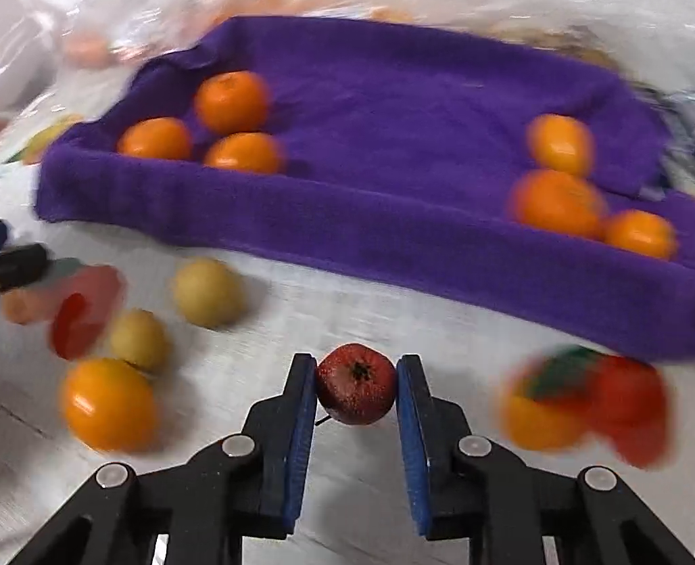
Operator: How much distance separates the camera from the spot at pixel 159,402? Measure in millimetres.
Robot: 143 mm
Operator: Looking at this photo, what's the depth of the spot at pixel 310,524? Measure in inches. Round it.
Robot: 5 in
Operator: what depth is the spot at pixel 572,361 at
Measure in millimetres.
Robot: 148 mm
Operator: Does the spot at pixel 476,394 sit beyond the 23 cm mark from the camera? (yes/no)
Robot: no
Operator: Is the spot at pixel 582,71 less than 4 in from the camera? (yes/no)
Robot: no
